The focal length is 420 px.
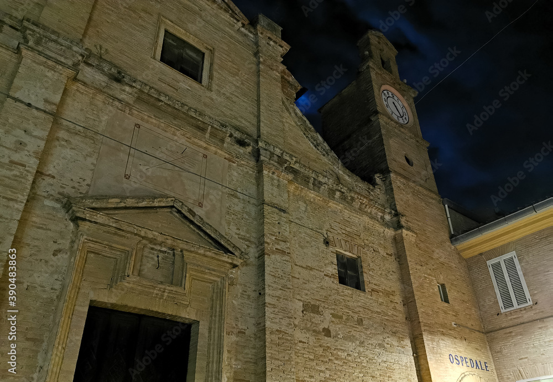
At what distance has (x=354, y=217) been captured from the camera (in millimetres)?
9789

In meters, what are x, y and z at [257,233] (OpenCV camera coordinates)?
(-0.35, 0.79, 7.68)

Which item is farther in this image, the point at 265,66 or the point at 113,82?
the point at 265,66

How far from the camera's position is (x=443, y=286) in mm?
10586

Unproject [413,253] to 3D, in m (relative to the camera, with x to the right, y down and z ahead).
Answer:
(3.37, 1.54, 10.23)

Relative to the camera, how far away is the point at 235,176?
26.4 feet

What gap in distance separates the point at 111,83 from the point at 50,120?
1.46 m

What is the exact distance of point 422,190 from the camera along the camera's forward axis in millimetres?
11914

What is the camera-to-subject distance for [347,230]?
9.41 metres

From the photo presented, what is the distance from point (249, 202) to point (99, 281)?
10.6ft

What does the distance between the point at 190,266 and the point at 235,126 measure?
11.2ft

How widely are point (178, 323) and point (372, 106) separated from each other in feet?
29.7

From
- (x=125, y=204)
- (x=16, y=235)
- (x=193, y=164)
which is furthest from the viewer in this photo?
(x=193, y=164)

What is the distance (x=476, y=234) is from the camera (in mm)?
11188

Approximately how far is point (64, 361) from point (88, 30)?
18.1ft

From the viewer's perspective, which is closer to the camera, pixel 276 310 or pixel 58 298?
pixel 58 298

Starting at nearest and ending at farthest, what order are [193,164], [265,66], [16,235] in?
[16,235] → [193,164] → [265,66]

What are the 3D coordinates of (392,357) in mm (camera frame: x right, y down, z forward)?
(2328, 3350, 8367)

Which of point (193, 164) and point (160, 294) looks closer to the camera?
point (160, 294)

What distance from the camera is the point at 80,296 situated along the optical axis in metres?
5.21

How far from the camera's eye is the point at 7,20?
6.18 meters

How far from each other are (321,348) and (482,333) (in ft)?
18.4

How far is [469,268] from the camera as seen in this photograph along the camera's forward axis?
1168cm
